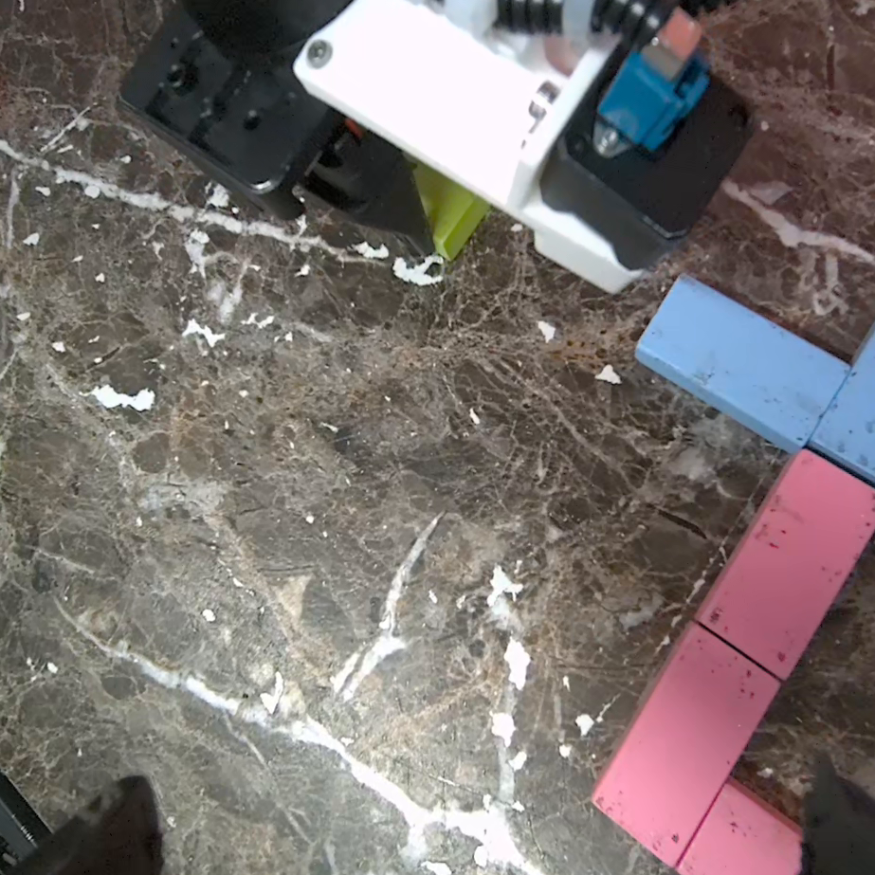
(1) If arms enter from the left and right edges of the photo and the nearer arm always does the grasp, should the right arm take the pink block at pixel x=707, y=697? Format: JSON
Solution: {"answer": "yes"}
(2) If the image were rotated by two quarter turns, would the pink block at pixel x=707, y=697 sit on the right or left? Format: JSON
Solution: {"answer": "left"}
